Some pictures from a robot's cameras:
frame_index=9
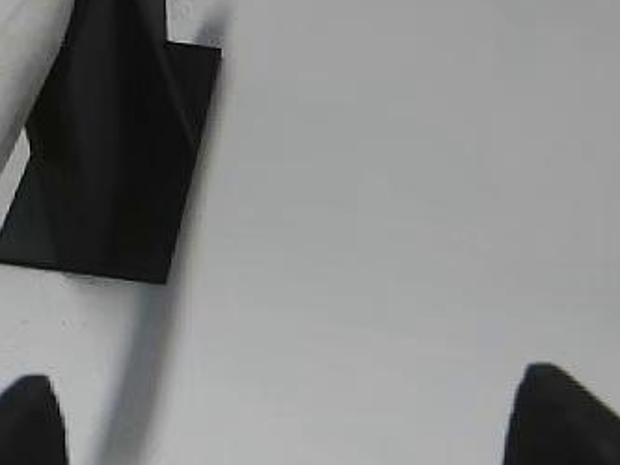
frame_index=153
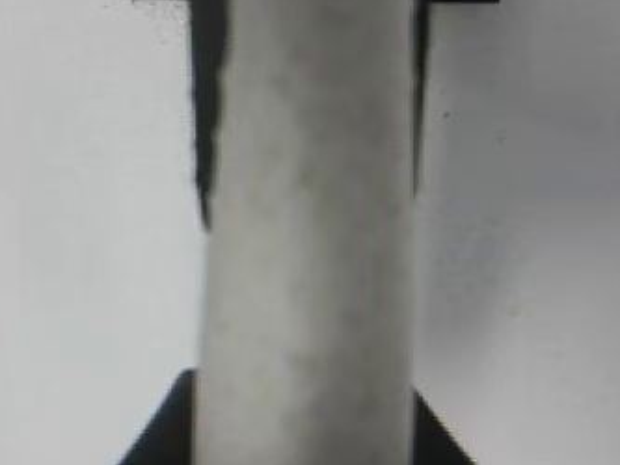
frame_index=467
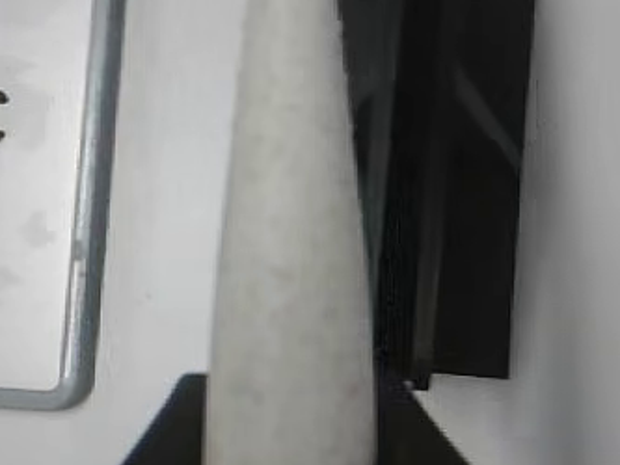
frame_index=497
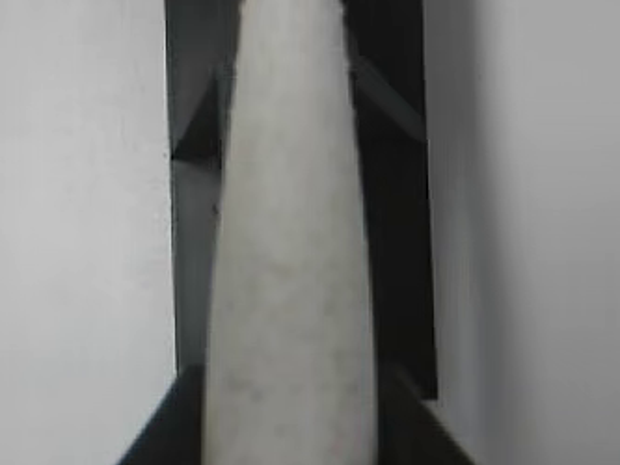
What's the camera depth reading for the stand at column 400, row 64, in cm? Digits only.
27.8
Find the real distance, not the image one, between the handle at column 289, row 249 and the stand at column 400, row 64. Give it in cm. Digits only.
19.0
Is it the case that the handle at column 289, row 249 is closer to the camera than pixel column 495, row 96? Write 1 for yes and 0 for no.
1
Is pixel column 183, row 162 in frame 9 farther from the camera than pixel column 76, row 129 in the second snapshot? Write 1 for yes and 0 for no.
1
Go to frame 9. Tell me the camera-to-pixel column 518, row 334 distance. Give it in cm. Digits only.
41.3
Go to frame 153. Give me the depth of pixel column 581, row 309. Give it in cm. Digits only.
22.7
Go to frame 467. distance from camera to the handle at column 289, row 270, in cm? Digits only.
9.8
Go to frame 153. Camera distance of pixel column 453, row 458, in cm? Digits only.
9.2
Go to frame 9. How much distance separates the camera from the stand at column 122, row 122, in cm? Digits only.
41.1
